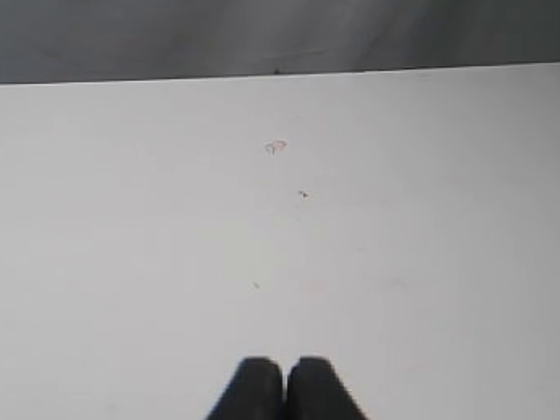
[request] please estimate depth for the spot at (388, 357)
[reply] Depth: 15.2 inches.
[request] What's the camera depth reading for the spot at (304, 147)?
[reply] 22.5 inches or so.
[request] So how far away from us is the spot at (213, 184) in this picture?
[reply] Close to 20.7 inches.
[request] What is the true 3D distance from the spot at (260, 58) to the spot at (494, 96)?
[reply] Somewhere around 16.4 inches.
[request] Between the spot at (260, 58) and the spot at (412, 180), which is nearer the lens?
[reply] That's the spot at (412, 180).
